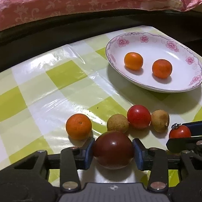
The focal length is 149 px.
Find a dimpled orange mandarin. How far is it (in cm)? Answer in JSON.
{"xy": [78, 126], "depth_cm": 15.9}
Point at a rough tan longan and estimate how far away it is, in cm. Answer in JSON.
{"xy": [117, 123], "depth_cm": 17.0}
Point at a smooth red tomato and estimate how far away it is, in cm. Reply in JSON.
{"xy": [139, 117], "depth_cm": 17.2}
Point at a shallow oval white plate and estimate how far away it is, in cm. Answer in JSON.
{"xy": [192, 65], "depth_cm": 25.6}
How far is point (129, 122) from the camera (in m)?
0.178
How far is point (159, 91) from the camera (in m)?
0.193
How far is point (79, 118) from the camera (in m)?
0.164
